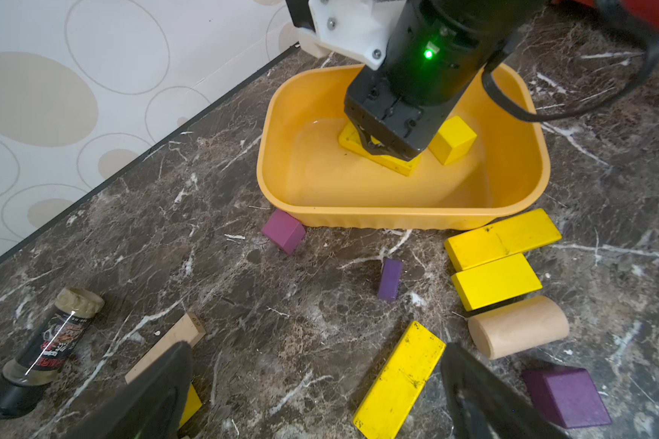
<question>Using only one horizontal arrow key, which one, right or left, walks a crosshair from the yellow bar at column 388, row 402 onto the magenta cube at column 282, row 228?</question>
<answer>Left.</answer>
<question>Which direction, right or left, should a viewer glance to move from the yellow bar at column 388, row 402 over to the magenta cube at column 282, row 228 in this picture?</question>
<answer>Left.</answer>
